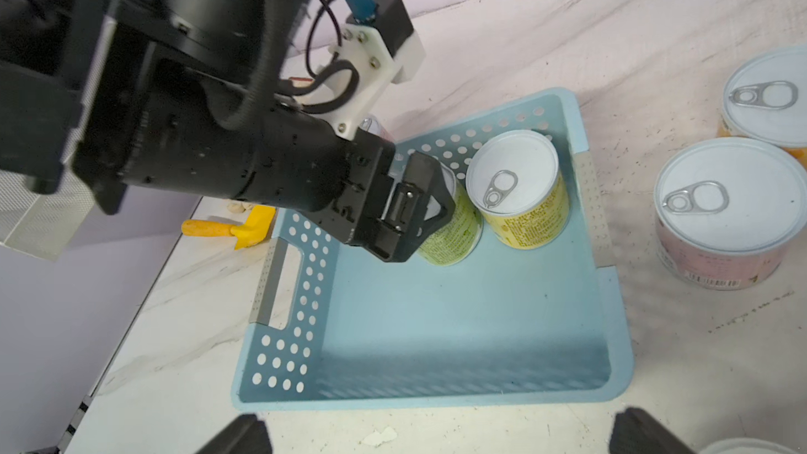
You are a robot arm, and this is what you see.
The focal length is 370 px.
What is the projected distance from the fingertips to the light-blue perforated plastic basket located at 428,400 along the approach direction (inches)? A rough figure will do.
About 4 inches.
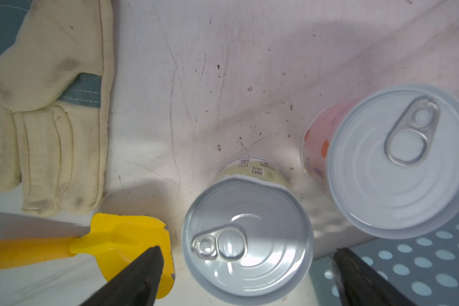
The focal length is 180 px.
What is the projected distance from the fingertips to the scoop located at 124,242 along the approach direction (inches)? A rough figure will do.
About 2 inches.
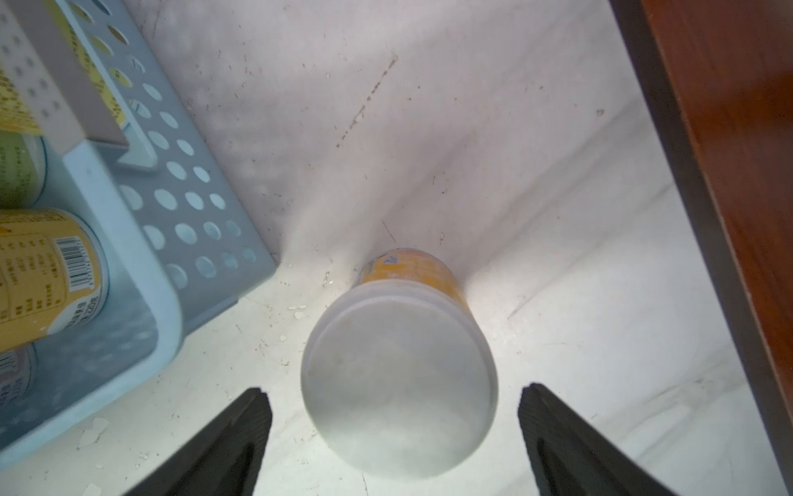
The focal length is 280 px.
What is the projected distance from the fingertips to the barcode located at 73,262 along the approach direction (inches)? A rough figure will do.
About 3 inches.
